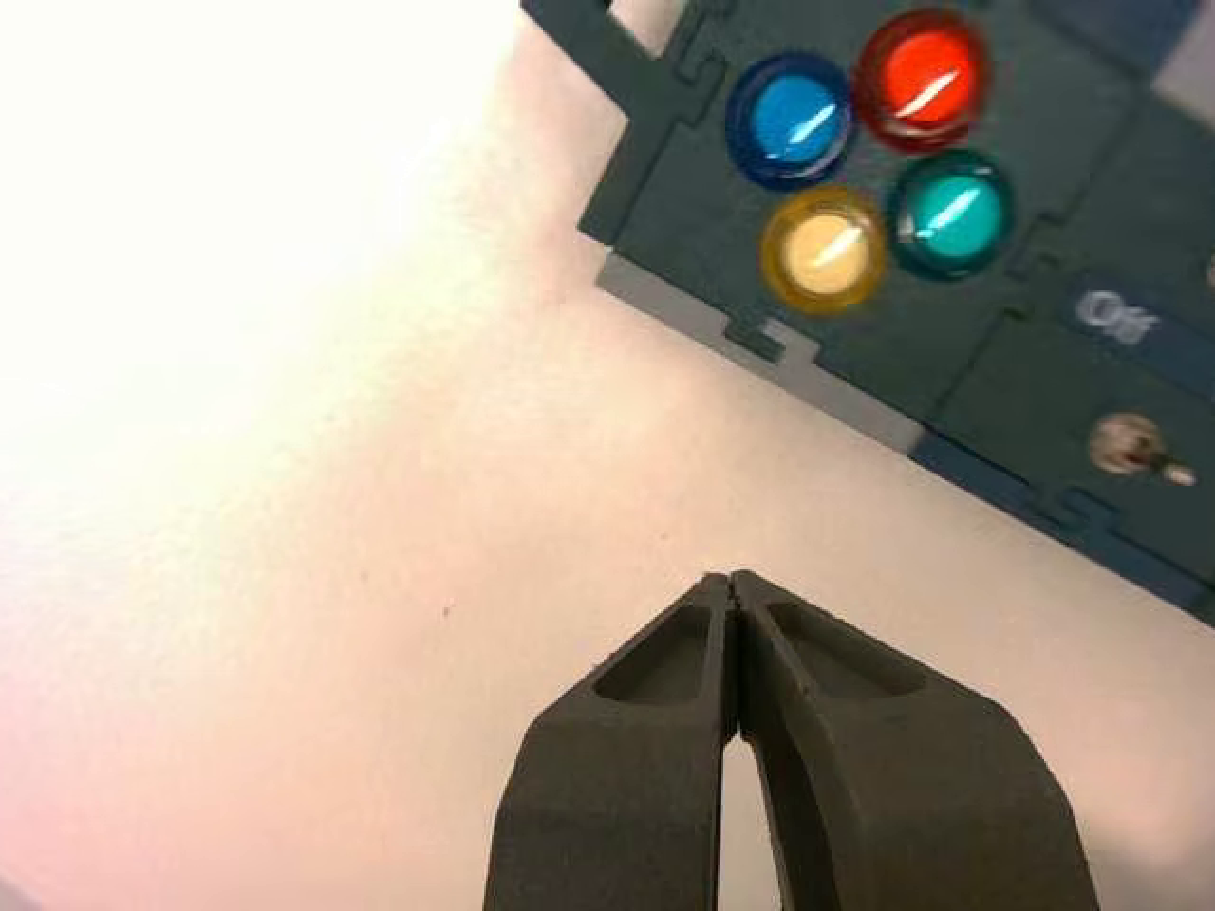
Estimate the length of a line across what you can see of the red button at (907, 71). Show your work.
Physical size ≈ 3.3 cm
Endpoints: (864, 50), (980, 108)
Size in pixels = sqrt((980 - 864)^2 + (108 - 50)^2) = 130 px
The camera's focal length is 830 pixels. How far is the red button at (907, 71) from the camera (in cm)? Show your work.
Depth = focal length * physical size / size in pixels = 830 * 3.3 / 130 = 21.1 cm
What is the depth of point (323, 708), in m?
0.372
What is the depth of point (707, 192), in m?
0.220
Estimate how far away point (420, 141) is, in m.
0.300
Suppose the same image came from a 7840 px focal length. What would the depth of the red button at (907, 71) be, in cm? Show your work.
Depth = focal length * physical size / size in pixels = 7840 * 3.3 / 130 = 199.0 cm
